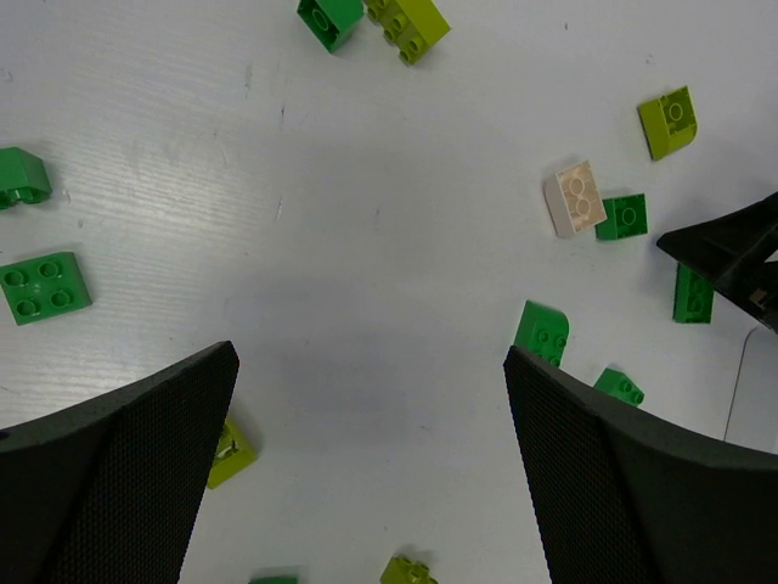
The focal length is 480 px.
If the green brick near (44,286) and the green lego near (669,118) traded places, would the green brick near (44,286) end up to the right or left of the green lego near (669,118)? right
Along the image's horizontal, which way should someone push the green brick near (44,286) to move it toward the green lego near (669,118), right or left? right
With y pointing up, when moving the mouse from the green lego near (669,118) to the green brick near (44,286), is the vertical offset negative or positive? negative
